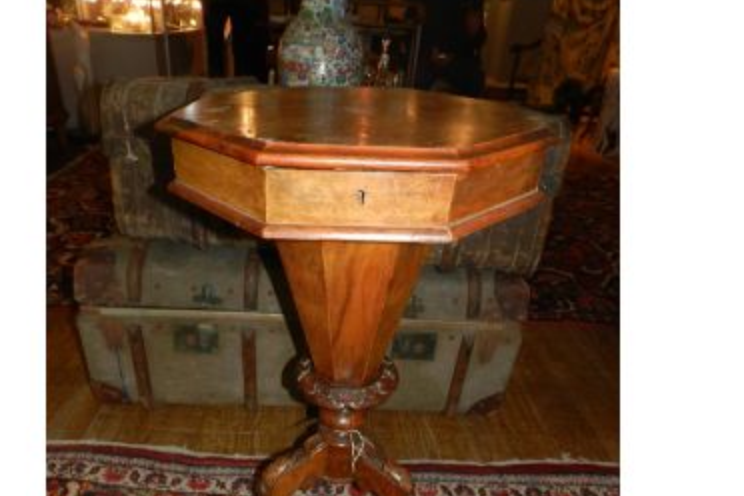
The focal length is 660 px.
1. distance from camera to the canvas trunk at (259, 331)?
Somewhere near 133.8 centimetres.
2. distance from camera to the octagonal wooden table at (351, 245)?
Somewhere near 80.3 centimetres.
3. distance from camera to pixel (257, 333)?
Somewhere near 134.3 centimetres.
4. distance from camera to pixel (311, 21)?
Somewhere near 125.8 centimetres.
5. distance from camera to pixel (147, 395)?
Somewhere near 144.0 centimetres.
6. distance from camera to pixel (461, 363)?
Somewhere near 138.3 centimetres.
